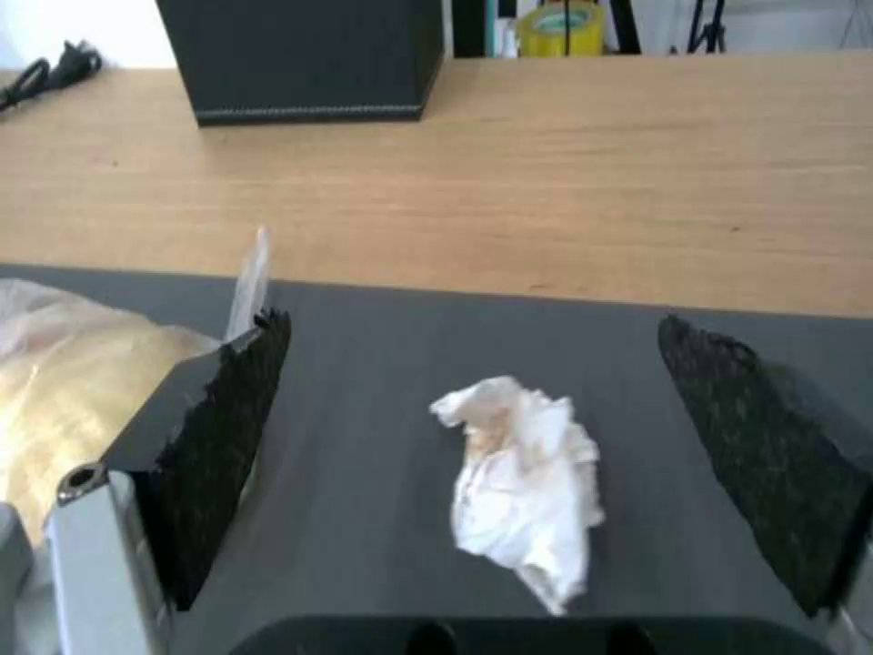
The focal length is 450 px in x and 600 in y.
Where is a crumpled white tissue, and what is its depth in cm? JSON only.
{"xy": [528, 483], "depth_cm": 13.1}
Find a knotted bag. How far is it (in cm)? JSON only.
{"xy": [73, 392], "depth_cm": 13.5}
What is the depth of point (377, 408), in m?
0.19
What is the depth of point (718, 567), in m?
0.14
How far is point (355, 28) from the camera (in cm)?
32.5
